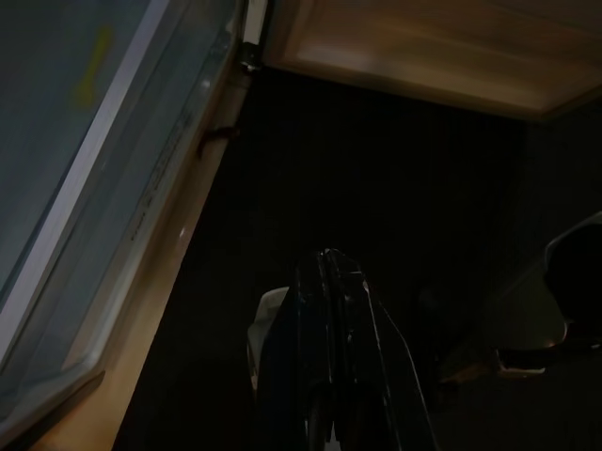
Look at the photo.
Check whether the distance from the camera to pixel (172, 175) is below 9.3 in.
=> No.
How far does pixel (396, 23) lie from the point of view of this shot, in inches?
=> About 17.7 in from the camera.
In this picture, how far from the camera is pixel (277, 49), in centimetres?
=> 49.4 cm from the camera.
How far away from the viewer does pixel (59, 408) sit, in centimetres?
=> I'd estimate 32.3 cm.
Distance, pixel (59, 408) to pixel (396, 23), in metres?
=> roughly 0.527 m
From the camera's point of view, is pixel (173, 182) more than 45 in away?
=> No.
